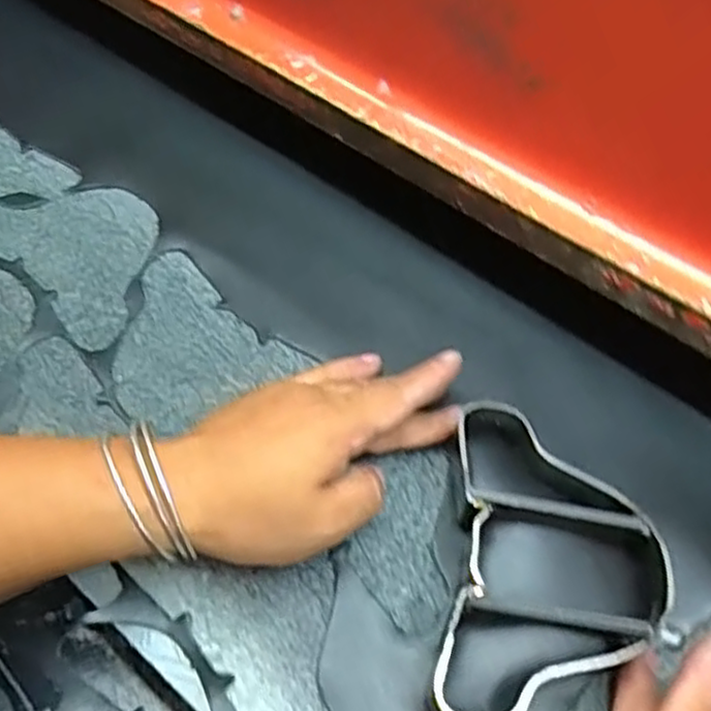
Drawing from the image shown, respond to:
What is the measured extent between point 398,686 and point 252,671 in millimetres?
63

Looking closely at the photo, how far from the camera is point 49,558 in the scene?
29.2 centimetres

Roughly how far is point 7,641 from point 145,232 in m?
0.232

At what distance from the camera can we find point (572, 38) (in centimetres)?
31.8

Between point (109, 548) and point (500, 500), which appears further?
point (500, 500)

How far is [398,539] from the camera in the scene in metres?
0.360

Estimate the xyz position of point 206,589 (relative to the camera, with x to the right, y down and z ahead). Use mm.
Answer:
(-68, 106, 341)

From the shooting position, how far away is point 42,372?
15.48 inches

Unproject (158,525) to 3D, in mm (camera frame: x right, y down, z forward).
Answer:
(-81, 70, 307)

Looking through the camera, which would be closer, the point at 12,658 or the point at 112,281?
the point at 12,658

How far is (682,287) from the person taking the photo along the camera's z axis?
1.162 ft

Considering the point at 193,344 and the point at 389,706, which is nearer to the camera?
the point at 389,706

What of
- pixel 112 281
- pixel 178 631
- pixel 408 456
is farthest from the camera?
pixel 112 281

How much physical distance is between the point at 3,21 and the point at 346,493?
1.531ft

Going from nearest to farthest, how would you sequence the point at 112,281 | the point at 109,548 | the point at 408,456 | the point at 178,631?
the point at 109,548 < the point at 178,631 < the point at 408,456 < the point at 112,281

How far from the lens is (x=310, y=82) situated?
41.6 cm

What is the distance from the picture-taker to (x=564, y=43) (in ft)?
1.058

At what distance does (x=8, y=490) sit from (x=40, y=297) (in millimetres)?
163

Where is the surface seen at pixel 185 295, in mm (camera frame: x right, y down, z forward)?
(-97, -35, 423)

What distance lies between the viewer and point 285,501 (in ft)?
1.006

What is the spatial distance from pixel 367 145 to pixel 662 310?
0.571 ft

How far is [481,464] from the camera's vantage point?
375mm

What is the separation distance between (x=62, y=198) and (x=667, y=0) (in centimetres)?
34.3
